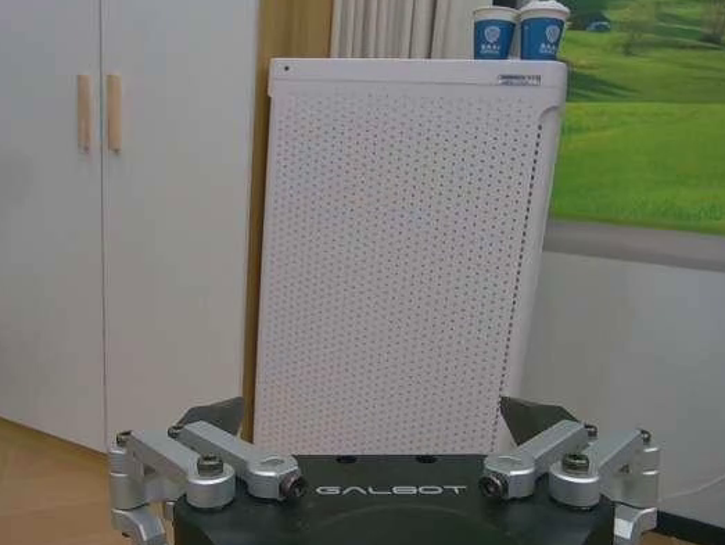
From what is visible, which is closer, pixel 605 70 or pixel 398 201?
pixel 398 201

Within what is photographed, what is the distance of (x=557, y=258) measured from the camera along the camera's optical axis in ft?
4.632

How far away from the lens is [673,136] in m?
1.282

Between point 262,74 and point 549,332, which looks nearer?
point 262,74

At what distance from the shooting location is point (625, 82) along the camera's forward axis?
130.1 cm

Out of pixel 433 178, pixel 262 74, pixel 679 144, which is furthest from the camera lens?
pixel 679 144

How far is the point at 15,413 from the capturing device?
4.922 ft

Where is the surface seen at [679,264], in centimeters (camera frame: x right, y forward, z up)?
(75.5, 131.6, 1.9)

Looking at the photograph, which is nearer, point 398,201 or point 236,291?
point 398,201

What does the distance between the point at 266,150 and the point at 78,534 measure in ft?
3.144

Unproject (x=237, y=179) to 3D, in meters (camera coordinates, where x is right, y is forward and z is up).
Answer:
(-0.261, 1.138, 0.194)

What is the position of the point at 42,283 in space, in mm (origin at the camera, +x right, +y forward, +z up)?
(-830, 1383, -29)

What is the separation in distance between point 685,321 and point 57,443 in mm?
1714

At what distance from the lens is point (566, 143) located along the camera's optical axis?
1.351 m

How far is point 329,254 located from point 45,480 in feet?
3.233

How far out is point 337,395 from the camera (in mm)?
1148

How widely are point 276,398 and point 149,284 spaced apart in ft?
1.317

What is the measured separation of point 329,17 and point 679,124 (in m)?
0.867

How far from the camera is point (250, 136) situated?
1112 mm

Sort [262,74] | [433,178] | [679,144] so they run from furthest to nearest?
[679,144] > [262,74] > [433,178]

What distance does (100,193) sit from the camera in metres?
1.271

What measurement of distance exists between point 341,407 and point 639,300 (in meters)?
0.787

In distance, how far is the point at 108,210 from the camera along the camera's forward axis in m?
1.269
